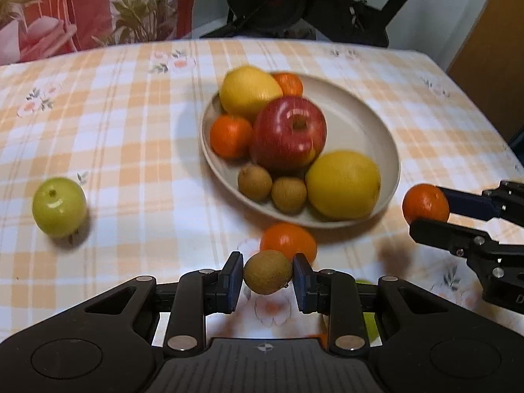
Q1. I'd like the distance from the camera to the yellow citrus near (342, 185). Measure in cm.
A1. 20.2 centimeters

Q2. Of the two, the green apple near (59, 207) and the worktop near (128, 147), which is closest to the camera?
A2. the green apple

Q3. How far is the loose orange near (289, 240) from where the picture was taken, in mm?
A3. 191 millimeters

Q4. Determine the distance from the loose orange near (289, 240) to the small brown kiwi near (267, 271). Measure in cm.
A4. 5.1 centimeters

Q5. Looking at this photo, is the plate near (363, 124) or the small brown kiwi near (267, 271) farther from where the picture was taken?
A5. the plate

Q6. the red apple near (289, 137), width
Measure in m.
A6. 0.059 meters

